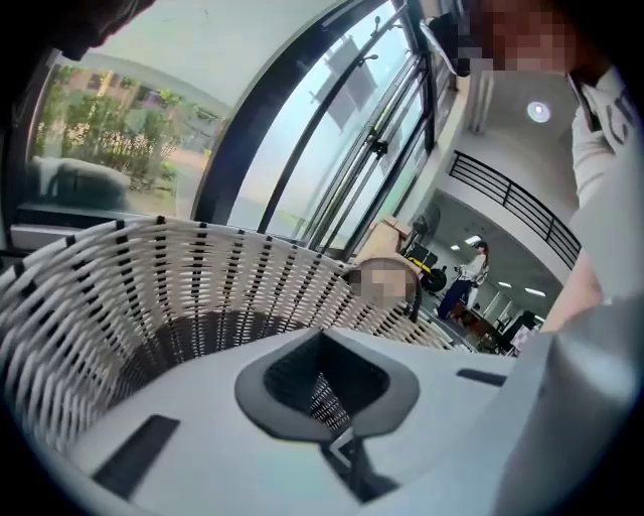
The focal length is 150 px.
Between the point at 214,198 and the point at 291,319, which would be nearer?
the point at 291,319

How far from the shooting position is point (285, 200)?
0.887m

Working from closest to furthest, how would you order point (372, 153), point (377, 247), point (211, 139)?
1. point (211, 139)
2. point (372, 153)
3. point (377, 247)

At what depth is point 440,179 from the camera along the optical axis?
2.726 meters

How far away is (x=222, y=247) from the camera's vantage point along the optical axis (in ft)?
0.529

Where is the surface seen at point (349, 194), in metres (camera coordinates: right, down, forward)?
(0.258, -0.520, 1.280)

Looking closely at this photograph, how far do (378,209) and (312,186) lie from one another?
1.097 m

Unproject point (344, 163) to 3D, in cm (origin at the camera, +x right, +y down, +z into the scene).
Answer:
(17.8, -65.6, 101.8)

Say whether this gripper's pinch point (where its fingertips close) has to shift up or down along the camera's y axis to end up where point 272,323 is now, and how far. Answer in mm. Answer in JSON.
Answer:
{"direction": "down", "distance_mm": 72}

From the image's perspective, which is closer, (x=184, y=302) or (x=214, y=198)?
(x=184, y=302)

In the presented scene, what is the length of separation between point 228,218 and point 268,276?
0.635m

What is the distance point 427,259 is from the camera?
220.9 centimetres

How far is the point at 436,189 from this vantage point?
9.911 feet

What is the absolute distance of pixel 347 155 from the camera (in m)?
1.001

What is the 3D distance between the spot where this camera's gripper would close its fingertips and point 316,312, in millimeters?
164

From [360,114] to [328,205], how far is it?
0.721 meters

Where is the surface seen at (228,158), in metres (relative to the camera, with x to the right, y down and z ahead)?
(-0.365, -0.375, 0.494)

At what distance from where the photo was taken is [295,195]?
0.921 meters

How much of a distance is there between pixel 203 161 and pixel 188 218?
27.3cm

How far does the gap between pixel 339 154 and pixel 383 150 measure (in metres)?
0.436

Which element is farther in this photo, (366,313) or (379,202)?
(379,202)

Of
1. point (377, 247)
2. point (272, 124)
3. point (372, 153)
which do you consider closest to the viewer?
point (272, 124)

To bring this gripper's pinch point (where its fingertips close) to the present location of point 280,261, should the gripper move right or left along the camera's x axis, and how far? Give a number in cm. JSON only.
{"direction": "left", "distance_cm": 6.7}

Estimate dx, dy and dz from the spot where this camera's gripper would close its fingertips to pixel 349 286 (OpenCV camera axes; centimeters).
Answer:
(4.1, 0.4, 13.9)

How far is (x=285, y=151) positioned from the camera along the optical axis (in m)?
0.698

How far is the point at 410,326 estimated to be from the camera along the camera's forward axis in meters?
0.208

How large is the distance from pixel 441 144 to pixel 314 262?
3503mm
